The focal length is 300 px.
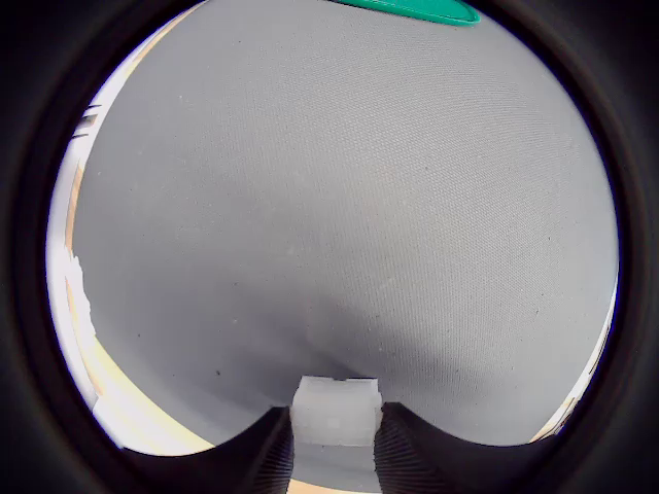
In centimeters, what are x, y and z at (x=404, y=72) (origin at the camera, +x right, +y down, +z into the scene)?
(2.1, -5.3, 6.4)

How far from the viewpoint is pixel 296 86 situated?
6.7 cm

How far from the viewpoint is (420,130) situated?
6.8 centimetres

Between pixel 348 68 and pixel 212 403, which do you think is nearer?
pixel 348 68

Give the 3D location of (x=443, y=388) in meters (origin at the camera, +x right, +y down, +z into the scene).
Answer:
(0.039, 0.047, 0.084)

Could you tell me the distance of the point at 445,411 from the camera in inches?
3.40

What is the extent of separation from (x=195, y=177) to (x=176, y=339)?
0.059 metres

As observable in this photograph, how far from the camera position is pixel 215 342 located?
3.39 inches

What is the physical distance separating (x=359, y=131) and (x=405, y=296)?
46 millimetres

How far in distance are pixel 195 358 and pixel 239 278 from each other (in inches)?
1.61

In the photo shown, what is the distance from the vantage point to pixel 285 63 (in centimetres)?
6.5

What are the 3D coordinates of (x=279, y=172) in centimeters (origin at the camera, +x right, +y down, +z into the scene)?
(-1.4, -2.2, 7.3)

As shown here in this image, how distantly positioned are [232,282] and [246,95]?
0.057 m

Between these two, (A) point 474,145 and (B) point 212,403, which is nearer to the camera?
(A) point 474,145

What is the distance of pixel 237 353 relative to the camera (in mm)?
86

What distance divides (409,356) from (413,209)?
4.4 cm

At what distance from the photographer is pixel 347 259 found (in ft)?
0.252

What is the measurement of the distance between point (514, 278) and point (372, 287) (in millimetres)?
48

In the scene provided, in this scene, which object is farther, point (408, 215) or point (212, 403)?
point (212, 403)

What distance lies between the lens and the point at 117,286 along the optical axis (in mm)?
87

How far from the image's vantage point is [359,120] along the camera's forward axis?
69 mm
